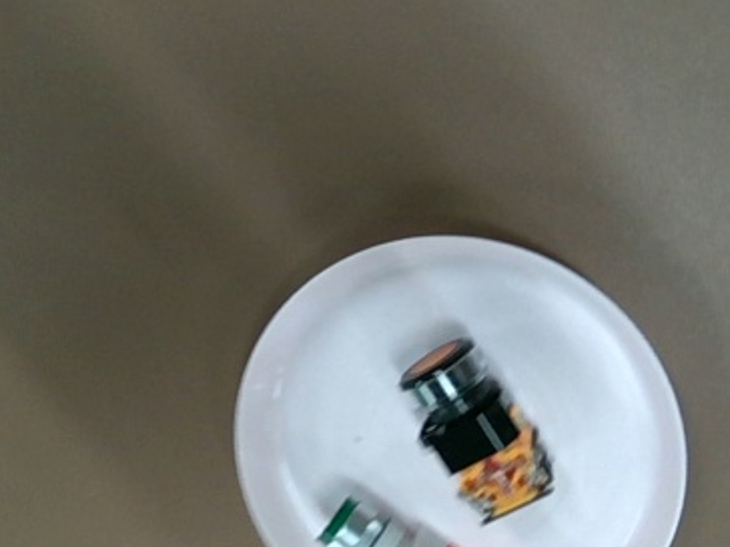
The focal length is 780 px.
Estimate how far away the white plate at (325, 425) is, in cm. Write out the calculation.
Real size ~ 18.5 cm
Opposite edges: (237, 449), (684, 449)
Size in the image = 684 - 237 = 447 px
Depth = focal length * real size / size in the image = 780 * 18.5 / 447 = 32.3 cm
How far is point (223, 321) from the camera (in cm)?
35.2
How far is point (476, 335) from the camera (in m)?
0.318
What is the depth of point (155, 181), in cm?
34.7
